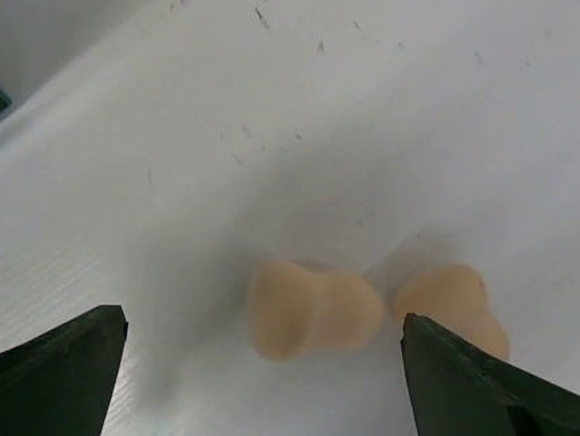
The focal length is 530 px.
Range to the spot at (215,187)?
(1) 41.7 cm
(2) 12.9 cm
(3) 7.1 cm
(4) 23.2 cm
(4) 23.2 cm
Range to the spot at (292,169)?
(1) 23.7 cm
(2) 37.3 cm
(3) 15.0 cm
(1) 23.7 cm
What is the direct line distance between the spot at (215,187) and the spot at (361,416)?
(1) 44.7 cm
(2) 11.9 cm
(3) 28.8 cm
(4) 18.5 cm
(2) 11.9 cm
